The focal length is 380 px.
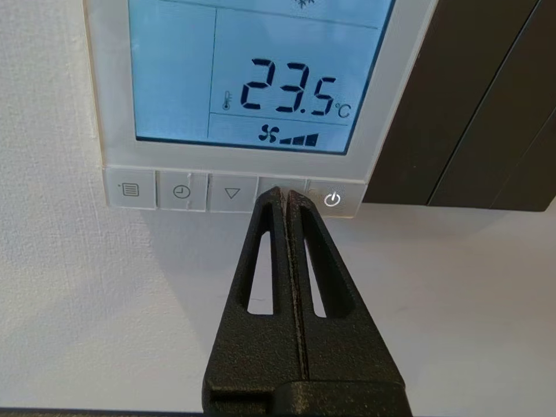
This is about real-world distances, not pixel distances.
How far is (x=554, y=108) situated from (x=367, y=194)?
0.07 meters

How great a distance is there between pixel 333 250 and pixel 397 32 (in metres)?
0.06

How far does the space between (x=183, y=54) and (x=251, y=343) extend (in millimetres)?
70

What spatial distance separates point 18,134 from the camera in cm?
11.5

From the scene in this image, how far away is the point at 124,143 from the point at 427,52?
9.0 centimetres

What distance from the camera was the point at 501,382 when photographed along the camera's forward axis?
253mm

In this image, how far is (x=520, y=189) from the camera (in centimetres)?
14.9

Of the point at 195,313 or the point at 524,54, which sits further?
the point at 195,313

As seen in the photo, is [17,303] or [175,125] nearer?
[175,125]

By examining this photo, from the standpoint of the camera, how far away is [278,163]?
0.12 meters

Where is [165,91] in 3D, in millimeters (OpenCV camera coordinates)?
(-29, -30, 97)

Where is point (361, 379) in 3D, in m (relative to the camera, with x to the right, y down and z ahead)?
(0.015, 0.031, 0.069)

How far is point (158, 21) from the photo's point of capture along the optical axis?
0.09 meters

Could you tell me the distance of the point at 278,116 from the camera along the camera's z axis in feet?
0.35

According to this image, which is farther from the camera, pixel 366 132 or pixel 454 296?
pixel 454 296

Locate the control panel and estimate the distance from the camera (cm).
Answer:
(253, 86), 10.0 cm

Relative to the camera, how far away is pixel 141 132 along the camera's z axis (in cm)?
10.2

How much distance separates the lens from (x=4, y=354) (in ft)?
0.56
